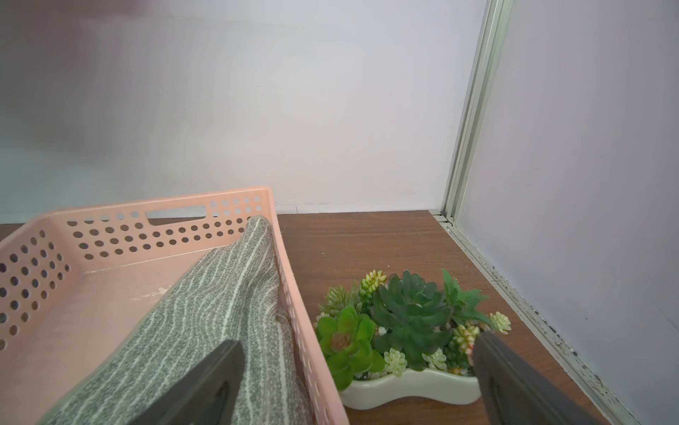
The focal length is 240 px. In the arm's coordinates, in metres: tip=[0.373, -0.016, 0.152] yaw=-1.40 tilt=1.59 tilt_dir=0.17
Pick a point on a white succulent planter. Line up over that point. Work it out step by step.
White succulent planter: at (404, 331)
Where the gripper would land: (347, 417)
Error right in the image ≈ 0.044 m
Error up in the image ≈ 0.066 m
Image right, in the arm's axes = (cos(yaw), sin(yaw)) = (cos(-1.40), sin(-1.40)) = (0.170, -0.985)
Image up, in the arm's axes = (-sin(yaw), cos(yaw)) = (0.985, 0.170)
Move = error right × image right + error up × image up = 0.044 × (0.170, -0.985) + 0.066 × (0.985, 0.170) = (0.072, -0.032) m
Goal = tip + move = (0.373, -0.016) + (0.072, -0.032) = (0.445, -0.048) m
Distance to move = √(0.072² + (-0.032)²) = 0.079 m
Lined up before moving (within 0.02 m)? 0.079 ≥ 0.02, so no
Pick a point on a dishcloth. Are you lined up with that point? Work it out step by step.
Dishcloth: at (221, 312)
Where the gripper would land: (347, 417)
Error right in the image ≈ -0.119 m
Error up in the image ≈ 0.099 m
Image right, in the arm's axes = (cos(yaw), sin(yaw)) = (cos(-1.40), sin(-1.40)) = (0.170, -0.985)
Image up, in the arm's axes = (-sin(yaw), cos(yaw)) = (0.985, 0.170)
Move = error right × image right + error up × image up = -0.119 × (0.170, -0.985) + 0.099 × (0.985, 0.170) = (0.077, 0.134) m
Goal = tip + move = (0.373, -0.016) + (0.077, 0.134) = (0.450, 0.118) m
Distance to move = √(0.077² + 0.134²) = 0.155 m
Lined up (within 0.02 m)? 0.155 ≥ 0.02, so no
